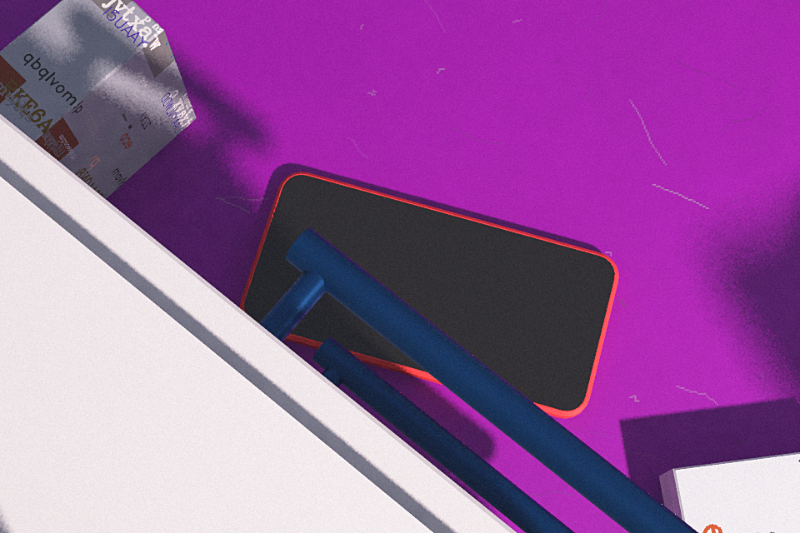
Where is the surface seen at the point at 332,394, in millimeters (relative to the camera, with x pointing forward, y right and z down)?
(258, -14, 27)

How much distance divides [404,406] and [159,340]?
7.83 inches

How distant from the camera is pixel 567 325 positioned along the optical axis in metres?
0.51

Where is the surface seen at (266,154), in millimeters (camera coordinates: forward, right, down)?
(542, -59, -50)

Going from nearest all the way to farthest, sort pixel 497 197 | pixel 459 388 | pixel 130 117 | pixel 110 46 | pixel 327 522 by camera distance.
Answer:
pixel 327 522 → pixel 459 388 → pixel 110 46 → pixel 130 117 → pixel 497 197

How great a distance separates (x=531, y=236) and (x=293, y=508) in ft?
0.99

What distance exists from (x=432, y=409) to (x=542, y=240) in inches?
3.41

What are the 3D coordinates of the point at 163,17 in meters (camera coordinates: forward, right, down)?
(0.560, -0.108, -0.114)

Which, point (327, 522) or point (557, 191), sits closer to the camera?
point (327, 522)

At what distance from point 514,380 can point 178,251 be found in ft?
0.51

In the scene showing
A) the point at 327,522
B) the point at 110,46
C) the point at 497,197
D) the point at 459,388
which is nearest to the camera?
the point at 327,522

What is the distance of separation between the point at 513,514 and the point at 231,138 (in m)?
0.22

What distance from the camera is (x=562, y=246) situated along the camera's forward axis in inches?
20.60

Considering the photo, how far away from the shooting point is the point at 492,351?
1.673 ft

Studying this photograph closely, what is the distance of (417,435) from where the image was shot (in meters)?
0.43

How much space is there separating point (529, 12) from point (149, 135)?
0.599ft

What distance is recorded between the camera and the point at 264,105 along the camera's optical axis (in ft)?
1.80

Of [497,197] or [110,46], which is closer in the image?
[110,46]

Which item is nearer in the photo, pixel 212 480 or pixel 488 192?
pixel 212 480

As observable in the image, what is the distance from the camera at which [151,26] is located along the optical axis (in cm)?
46.4

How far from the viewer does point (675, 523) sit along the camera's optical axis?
0.30 metres

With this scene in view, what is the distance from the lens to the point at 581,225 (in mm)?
535

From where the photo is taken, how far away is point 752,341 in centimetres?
52.1
